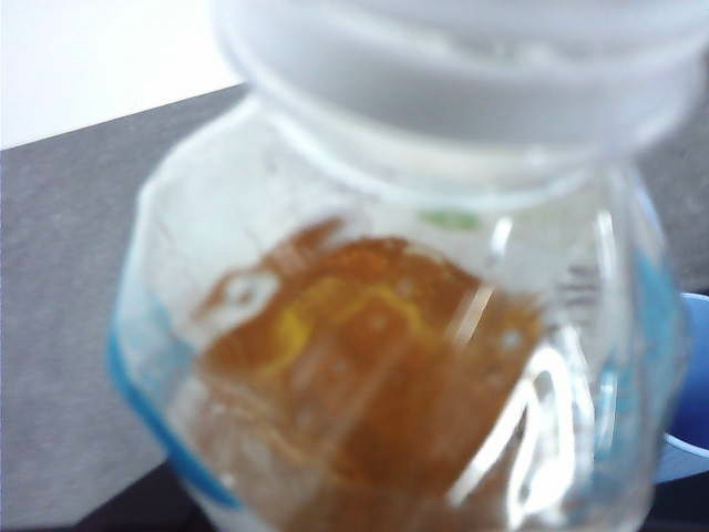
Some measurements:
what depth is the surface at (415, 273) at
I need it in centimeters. 21.7 cm
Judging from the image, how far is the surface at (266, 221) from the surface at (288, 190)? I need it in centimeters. 2.7 cm
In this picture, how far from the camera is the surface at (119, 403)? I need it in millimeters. 408 mm
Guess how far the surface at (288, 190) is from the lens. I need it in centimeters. 26.1 cm
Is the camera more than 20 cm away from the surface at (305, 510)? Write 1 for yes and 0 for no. 0
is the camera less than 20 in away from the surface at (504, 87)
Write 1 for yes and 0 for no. 1
